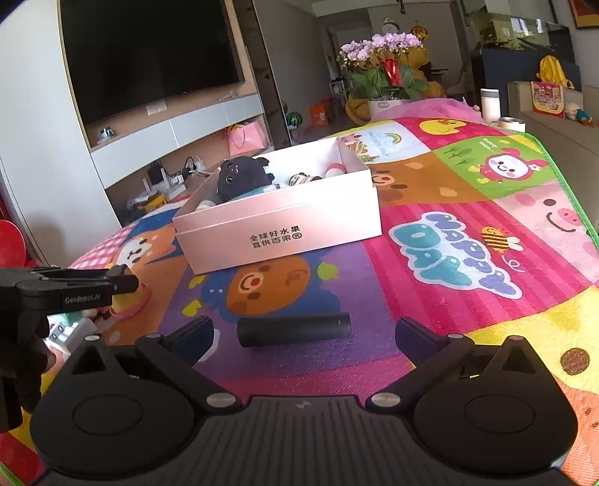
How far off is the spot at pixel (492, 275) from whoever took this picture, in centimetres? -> 19.2 centimetres
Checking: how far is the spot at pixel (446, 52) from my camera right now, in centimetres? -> 347.5 centimetres
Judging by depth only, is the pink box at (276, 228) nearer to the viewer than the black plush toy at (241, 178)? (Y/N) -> Y
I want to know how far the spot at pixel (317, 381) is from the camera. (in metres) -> 0.153 metres
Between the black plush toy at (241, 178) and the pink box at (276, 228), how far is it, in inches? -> 5.3 inches
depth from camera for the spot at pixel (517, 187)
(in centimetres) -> 30.7 centimetres
